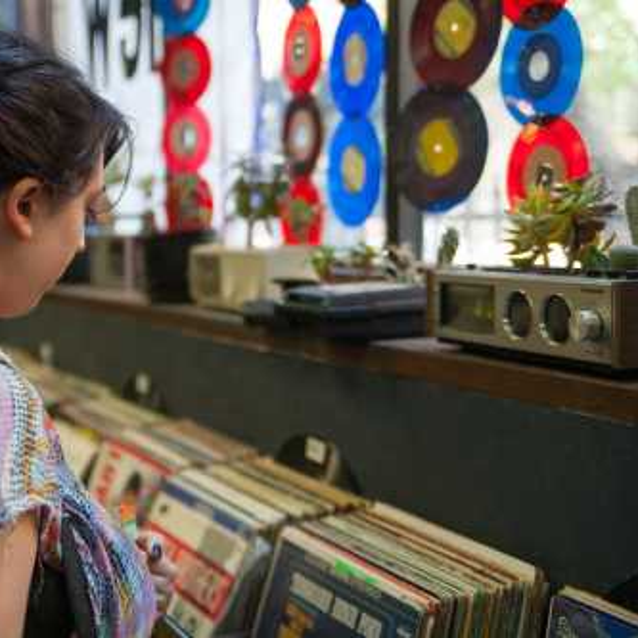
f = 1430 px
Prompt: How far away does the black vinyl record seen at column 441, row 148 sit from the point where this was shot (meters)?
Response: 2.22 meters

Prompt: So how far away from us is the blue vinyl record seen at column 543, row 68 in this picture (meters)?
Response: 2.04 meters

Prompt: distance camera the black device on counter seen at column 347, row 311
Use meters.
Response: 2.04 meters

Prompt: Find which of the surface at column 560, row 412 and the surface at column 165, row 138 lies farther from the camera.
Response: the surface at column 165, row 138

Prompt: How far away does the red vinyl record seen at column 546, row 156 sit from the point where this was shot (meters)?
Response: 2.04 meters

Prompt: Report the depth value at the surface at column 288, row 516. Use meters.
Response: 2.04 meters

